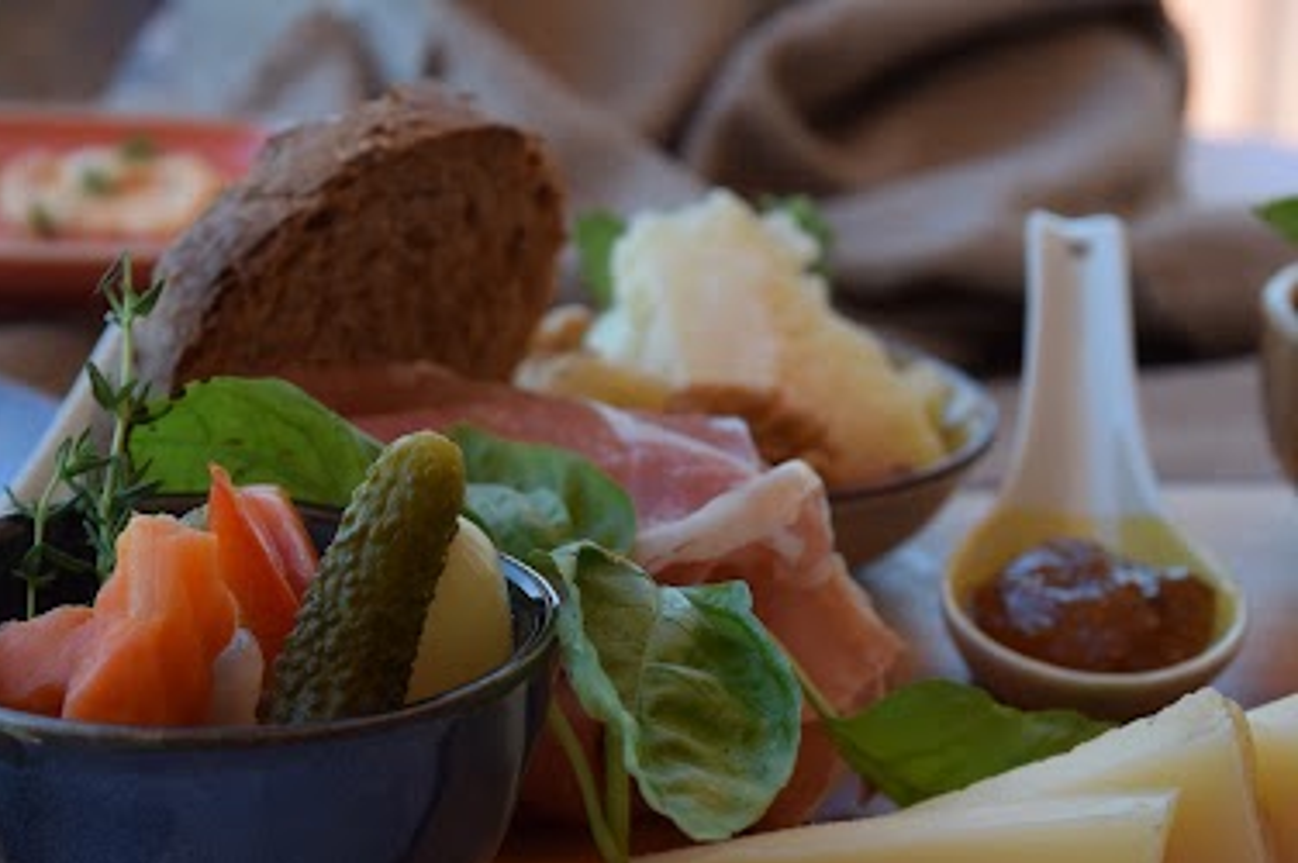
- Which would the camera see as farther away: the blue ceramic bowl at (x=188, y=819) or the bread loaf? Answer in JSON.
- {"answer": "bread loaf"}
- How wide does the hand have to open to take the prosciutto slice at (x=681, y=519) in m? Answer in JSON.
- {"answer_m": 0.067}
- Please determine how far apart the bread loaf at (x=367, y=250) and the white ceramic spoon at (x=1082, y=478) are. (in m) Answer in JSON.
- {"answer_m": 0.157}
